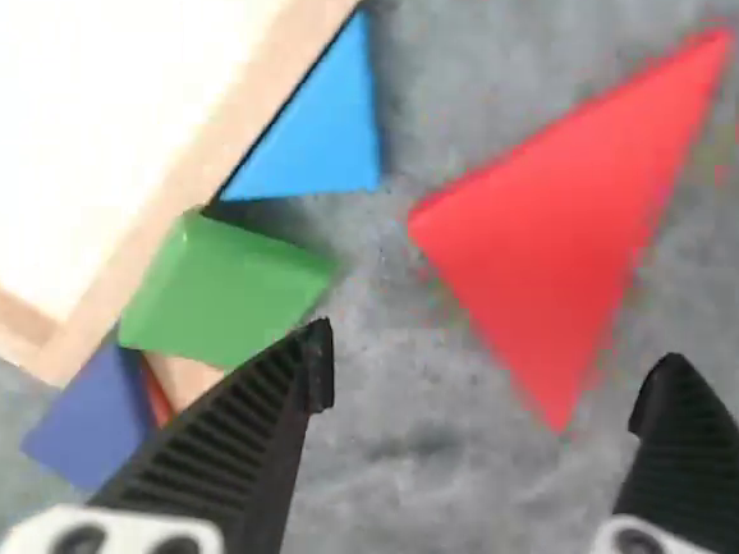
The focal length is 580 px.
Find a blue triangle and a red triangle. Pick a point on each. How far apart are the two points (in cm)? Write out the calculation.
Blue triangle: pixel (320, 145), depth: about 11.8 cm
Red triangle: pixel (536, 239), depth: about 12.7 cm
Offset in the image plane: about 5.0 cm
Depth offset = 12.7 - 11.8 = 0.9 cm
Distance = sqrt(offset in the image plane^2 + depth offset^2) = sqrt(5.0^2 + 0.9^2) = 5.1 cm
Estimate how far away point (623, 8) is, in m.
0.110
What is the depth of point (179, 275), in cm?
12.3
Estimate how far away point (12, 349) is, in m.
0.139
